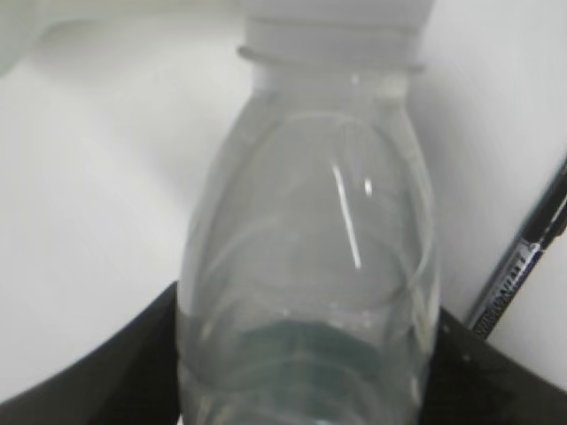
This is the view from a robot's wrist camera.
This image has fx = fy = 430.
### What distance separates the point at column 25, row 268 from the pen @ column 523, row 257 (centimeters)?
Around 23 centimetres.

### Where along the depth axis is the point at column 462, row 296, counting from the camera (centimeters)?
Estimated at 20 centimetres.

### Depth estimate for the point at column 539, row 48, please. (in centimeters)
The point at column 539, row 48 sits about 17 centimetres away.

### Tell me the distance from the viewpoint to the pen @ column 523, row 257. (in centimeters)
The pen @ column 523, row 257 sits about 18 centimetres away.

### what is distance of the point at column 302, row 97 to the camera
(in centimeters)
Around 18 centimetres.

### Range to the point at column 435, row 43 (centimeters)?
It's about 17 centimetres away.

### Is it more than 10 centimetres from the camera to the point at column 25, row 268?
yes

